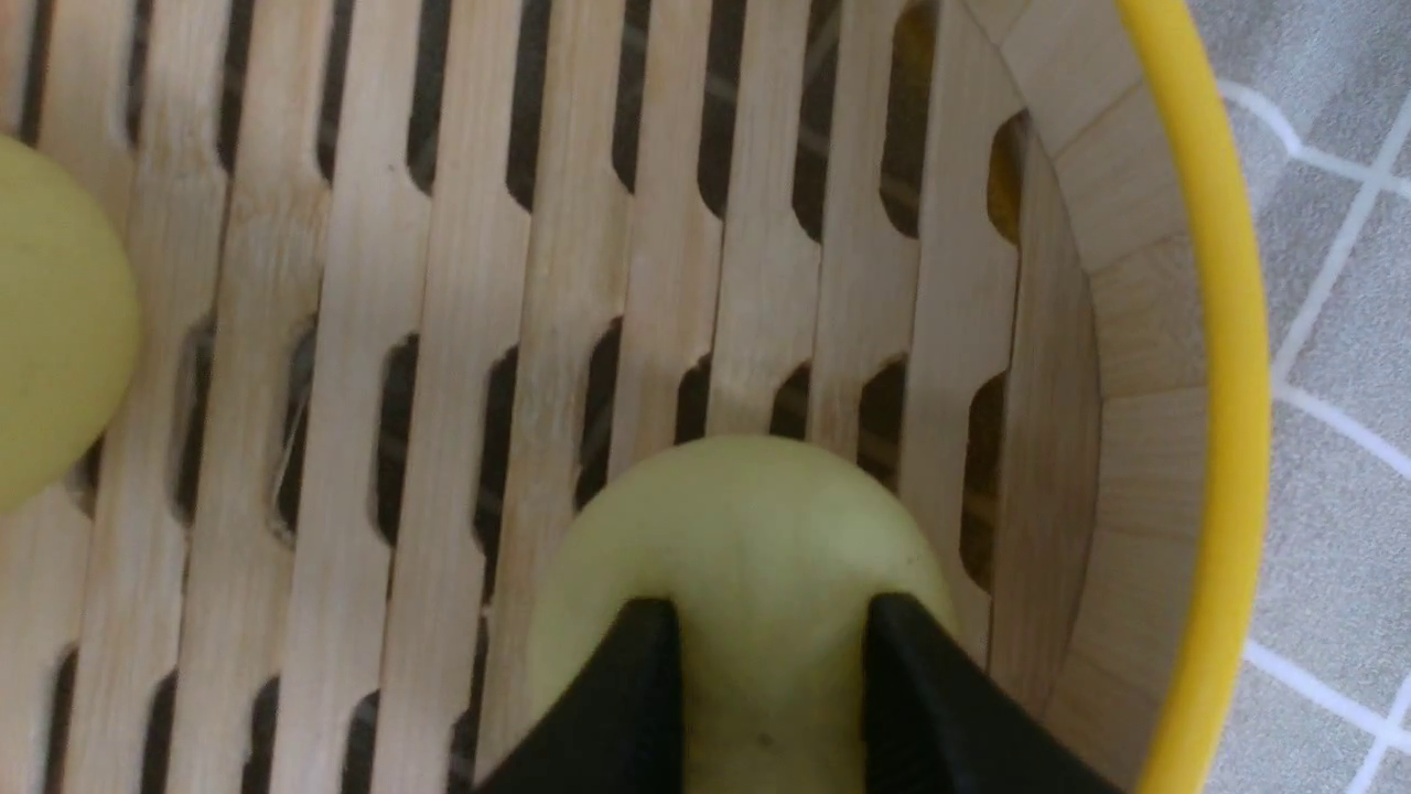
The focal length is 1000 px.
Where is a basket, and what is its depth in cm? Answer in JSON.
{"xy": [580, 304], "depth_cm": 14.3}
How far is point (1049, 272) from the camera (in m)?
0.14
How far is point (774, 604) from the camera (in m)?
0.11
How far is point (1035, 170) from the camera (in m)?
0.15
